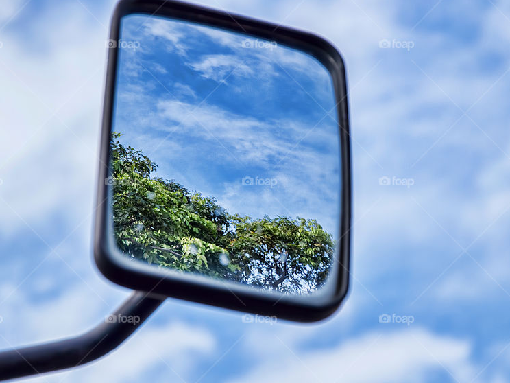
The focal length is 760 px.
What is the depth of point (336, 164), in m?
0.615
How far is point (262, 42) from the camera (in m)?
0.661
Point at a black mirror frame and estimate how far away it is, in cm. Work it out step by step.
Position in the image: (197, 283)
Edge pixels: (197, 6), (244, 311)
Size in pixels = sqrt((244 - 197)**2 + (311 - 6)**2) = 309 px
Physical size ~ 20.0 cm
Depth = focal length * physical size / size in pixels = 760 * 20.0 / 309 = 49.2 cm
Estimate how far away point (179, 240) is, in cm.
51.2
